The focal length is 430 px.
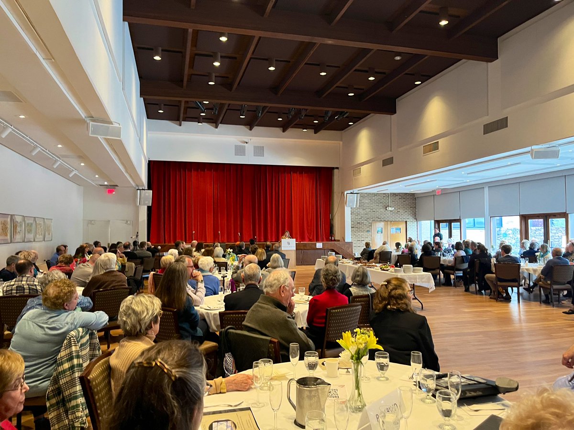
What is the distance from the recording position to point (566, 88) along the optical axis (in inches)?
298

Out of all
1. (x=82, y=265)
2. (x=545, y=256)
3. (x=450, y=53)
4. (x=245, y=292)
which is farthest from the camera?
(x=545, y=256)

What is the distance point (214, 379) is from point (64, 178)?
49.1 ft

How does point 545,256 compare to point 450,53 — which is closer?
point 450,53

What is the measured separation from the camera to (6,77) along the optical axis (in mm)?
4809

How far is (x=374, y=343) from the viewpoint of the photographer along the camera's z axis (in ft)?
6.28

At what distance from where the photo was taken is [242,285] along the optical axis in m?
6.01

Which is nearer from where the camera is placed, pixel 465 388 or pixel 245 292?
pixel 465 388

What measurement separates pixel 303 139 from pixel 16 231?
1096 cm

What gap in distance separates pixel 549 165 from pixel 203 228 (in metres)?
12.6

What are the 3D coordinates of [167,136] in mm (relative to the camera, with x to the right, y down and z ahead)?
(-4654, -3050, 16766)

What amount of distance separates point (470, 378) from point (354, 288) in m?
3.40

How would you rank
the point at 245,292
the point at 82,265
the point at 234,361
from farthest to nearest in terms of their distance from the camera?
the point at 82,265 → the point at 245,292 → the point at 234,361

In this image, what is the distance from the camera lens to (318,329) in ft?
14.1

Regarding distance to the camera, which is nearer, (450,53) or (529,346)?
(529,346)

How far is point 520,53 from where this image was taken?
28.1ft

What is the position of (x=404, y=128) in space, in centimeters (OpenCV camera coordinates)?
(357, -262, 1307)

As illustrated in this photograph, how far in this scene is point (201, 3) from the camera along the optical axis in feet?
24.3

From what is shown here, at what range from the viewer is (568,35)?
7.49m

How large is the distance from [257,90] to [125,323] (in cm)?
1088

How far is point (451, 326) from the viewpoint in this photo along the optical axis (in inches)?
283

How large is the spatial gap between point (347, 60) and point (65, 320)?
8.89m

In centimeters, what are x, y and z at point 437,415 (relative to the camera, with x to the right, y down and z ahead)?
(66, 88, 188)
